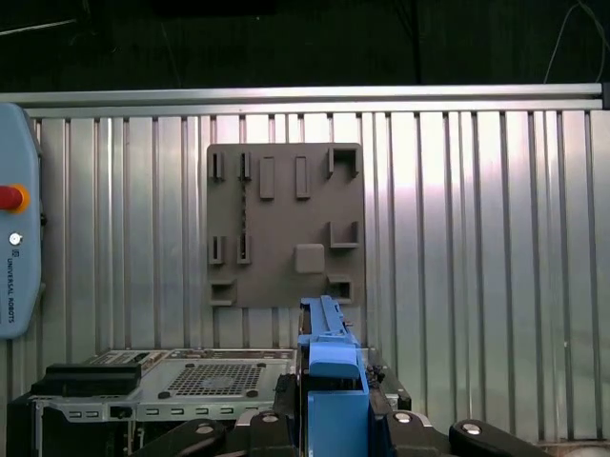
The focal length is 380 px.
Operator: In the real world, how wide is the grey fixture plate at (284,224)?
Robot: approximately 20.2 centimeters
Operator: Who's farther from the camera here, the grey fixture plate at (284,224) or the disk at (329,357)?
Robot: the grey fixture plate
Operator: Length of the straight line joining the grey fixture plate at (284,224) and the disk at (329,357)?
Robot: approximately 36.7 centimeters
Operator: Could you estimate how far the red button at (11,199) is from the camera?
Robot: approximately 44.3 centimeters
